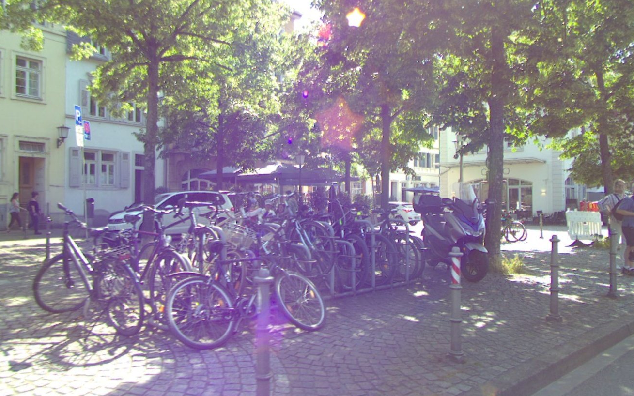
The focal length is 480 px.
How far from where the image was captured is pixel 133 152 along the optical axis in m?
23.8

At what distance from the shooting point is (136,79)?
38.7 feet

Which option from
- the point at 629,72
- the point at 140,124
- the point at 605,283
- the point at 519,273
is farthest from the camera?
the point at 140,124

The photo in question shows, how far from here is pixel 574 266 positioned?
10093mm

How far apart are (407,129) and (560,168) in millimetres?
21595

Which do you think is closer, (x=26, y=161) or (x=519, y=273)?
(x=519, y=273)

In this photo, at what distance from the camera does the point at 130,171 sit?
77.4 ft

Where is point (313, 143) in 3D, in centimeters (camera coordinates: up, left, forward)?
(237, 20, 2160)

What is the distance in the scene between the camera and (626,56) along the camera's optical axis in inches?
508

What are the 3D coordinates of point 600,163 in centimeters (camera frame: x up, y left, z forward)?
(97, -814, 1479)

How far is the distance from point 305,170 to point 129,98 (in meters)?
13.2

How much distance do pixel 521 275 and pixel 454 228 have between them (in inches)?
58.2

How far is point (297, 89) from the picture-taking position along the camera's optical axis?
9818mm

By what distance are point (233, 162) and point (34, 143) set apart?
9047 mm

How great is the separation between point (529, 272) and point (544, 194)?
1107 inches

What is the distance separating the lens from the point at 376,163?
1691cm

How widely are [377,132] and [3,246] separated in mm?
13373

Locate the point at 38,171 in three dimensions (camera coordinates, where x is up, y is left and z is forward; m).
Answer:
(1.13, 12.44, 20.32)

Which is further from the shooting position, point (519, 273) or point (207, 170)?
point (207, 170)

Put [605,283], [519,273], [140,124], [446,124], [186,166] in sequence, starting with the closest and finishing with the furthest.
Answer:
[605,283] < [519,273] < [446,124] < [140,124] < [186,166]

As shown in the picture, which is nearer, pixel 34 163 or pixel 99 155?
pixel 34 163

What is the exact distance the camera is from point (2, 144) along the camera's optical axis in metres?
18.6

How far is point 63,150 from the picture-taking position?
20753mm
